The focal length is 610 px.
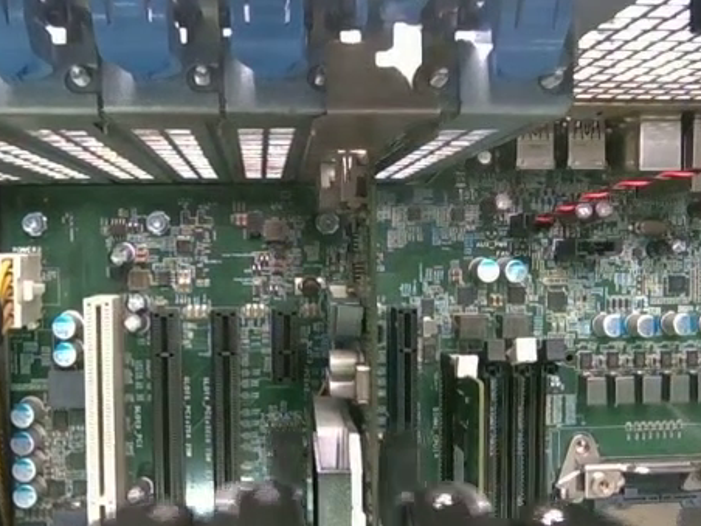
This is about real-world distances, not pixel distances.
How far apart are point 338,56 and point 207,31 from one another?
23 mm

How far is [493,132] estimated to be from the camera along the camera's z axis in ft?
0.422

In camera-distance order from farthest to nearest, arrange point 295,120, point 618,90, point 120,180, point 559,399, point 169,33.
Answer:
1. point 559,399
2. point 120,180
3. point 618,90
4. point 295,120
5. point 169,33

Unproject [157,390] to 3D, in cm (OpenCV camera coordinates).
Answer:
(-6.6, 4.4, 20.5)

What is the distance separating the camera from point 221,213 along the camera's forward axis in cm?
20.9

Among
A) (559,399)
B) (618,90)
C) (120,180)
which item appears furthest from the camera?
(559,399)

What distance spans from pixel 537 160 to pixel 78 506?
0.641ft

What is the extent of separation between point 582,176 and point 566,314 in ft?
0.164

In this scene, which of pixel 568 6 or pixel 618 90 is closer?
pixel 568 6

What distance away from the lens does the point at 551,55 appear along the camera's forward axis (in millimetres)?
101

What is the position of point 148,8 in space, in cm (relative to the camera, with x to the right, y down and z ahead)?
(-2.9, -3.7, 8.5)

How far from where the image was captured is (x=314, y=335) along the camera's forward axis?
8.40 inches

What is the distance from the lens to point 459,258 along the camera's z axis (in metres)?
0.221

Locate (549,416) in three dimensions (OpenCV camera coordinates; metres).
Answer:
(0.072, 0.056, 0.227)

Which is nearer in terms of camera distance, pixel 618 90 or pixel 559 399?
pixel 618 90

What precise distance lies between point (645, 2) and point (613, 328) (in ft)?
0.449

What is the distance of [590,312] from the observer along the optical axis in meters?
0.228

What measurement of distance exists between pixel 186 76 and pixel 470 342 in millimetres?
152

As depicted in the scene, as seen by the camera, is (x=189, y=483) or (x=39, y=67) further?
(x=189, y=483)

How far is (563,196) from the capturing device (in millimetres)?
226

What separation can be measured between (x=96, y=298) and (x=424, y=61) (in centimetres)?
13.8

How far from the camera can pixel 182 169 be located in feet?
0.578

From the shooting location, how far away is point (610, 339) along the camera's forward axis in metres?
0.230
